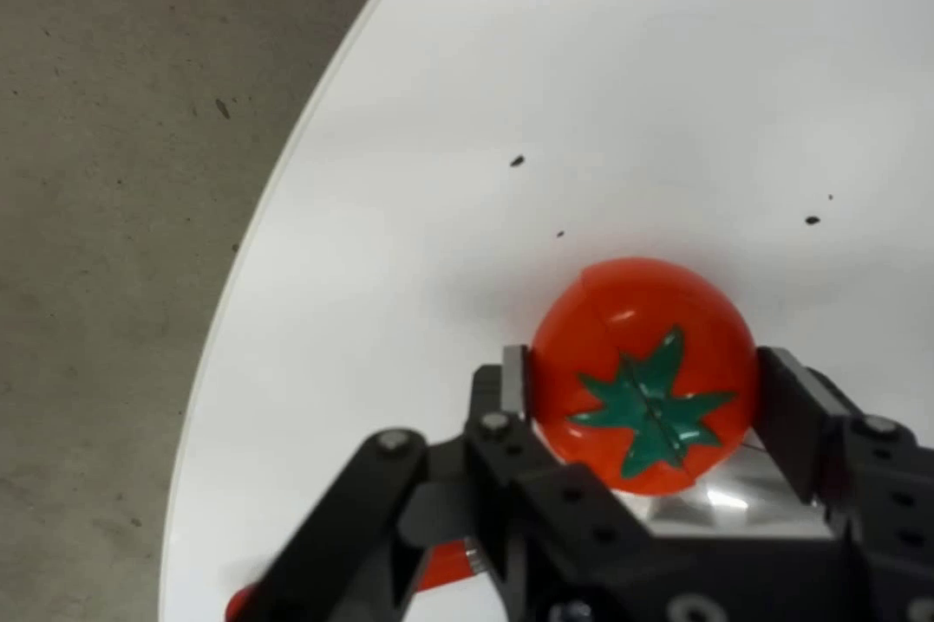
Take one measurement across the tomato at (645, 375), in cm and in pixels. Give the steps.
Actual size ≈ 5.6 cm
Opposite edges: (546, 316), (744, 435)
Apparent size = √((744 − 546)² + (435 − 316)²) = 231 px
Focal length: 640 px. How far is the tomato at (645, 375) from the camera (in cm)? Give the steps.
Distance = focal length × actual size / apparent size = 640 × 5.6 / 231 = 15.5 cm
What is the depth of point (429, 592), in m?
0.217
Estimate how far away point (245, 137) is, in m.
0.951
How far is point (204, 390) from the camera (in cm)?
19.8
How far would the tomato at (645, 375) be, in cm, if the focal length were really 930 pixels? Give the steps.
Distance = focal length × actual size / apparent size = 930 × 5.6 / 231 = 22.5 cm
